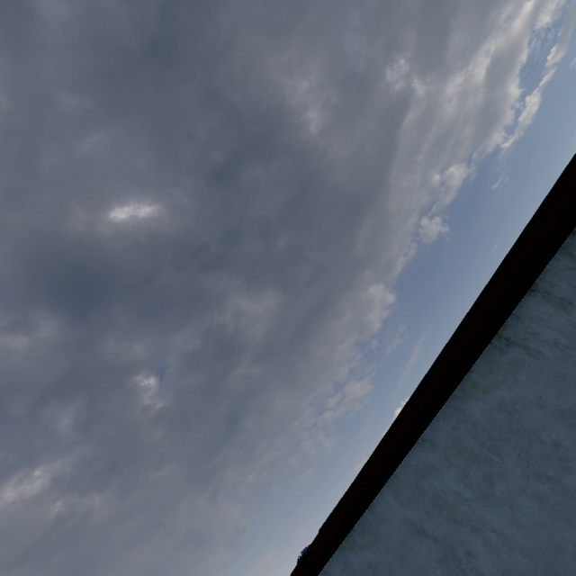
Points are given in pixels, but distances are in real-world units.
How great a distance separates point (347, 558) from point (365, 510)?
749mm

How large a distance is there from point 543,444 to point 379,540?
212cm

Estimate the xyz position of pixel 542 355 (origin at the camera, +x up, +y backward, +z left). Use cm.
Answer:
(-54, -230, -203)

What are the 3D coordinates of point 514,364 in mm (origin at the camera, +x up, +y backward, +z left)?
(-641, -2428, -1908)

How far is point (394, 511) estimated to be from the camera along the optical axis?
313 centimetres

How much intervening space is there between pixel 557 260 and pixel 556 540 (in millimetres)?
2162

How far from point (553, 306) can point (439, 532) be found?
93.9 inches

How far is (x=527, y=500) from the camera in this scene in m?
2.35

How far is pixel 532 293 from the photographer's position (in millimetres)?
2354

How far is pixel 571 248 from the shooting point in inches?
86.6

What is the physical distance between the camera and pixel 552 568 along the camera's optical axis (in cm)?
223

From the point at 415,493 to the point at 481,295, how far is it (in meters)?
2.14

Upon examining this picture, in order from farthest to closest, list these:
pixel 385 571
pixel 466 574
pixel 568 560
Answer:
1. pixel 385 571
2. pixel 466 574
3. pixel 568 560

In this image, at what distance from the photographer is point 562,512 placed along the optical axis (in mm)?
2199

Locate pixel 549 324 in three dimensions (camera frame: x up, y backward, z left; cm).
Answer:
(-29, -228, -207)

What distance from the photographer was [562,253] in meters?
2.23

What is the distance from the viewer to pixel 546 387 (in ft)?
7.48

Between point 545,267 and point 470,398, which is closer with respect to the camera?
point 545,267

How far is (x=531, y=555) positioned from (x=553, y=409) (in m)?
1.21

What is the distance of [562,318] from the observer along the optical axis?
2223 mm

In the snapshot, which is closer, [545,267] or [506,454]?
[545,267]

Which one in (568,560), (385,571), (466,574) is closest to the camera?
(568,560)
